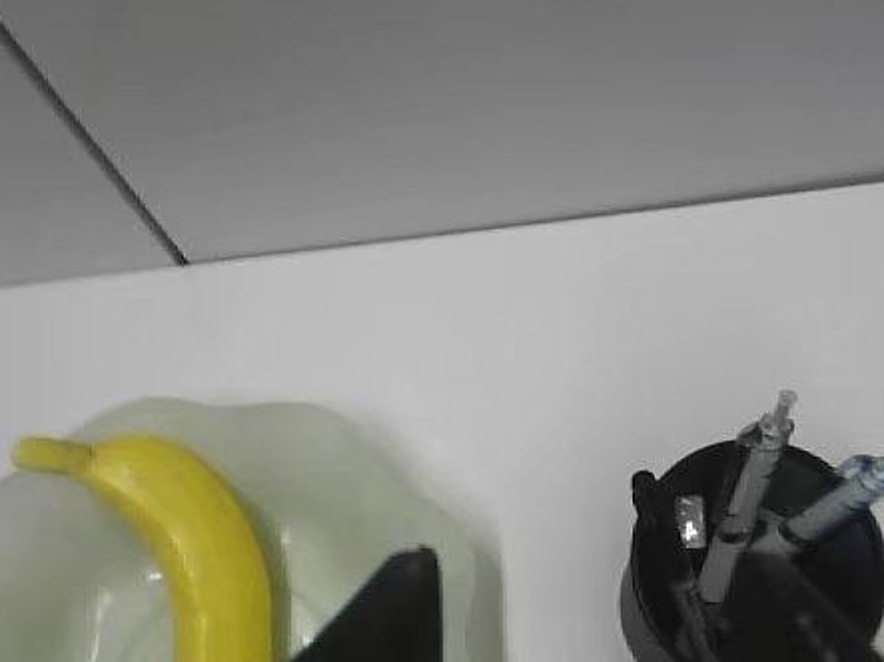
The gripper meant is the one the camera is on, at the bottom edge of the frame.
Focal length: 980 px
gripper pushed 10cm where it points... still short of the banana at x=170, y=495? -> yes
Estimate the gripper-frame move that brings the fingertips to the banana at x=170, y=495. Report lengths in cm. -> 15.8cm left, 11.4cm down, 24.1cm forward
